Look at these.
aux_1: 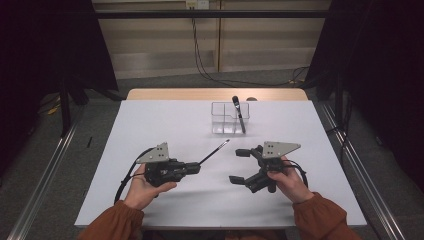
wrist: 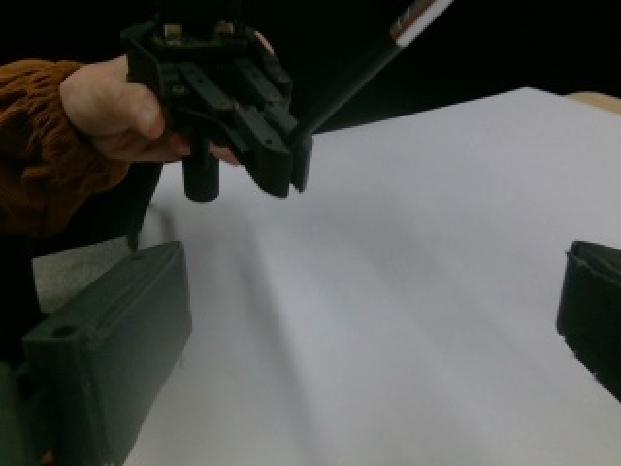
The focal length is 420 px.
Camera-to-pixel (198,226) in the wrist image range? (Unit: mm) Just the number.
369
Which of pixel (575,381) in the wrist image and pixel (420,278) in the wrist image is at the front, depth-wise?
pixel (575,381) in the wrist image
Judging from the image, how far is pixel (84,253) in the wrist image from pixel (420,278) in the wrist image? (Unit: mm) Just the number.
1579
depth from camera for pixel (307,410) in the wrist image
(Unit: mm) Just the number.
202
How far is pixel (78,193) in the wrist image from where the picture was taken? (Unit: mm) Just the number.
297
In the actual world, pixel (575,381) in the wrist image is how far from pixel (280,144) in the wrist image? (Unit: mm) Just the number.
172
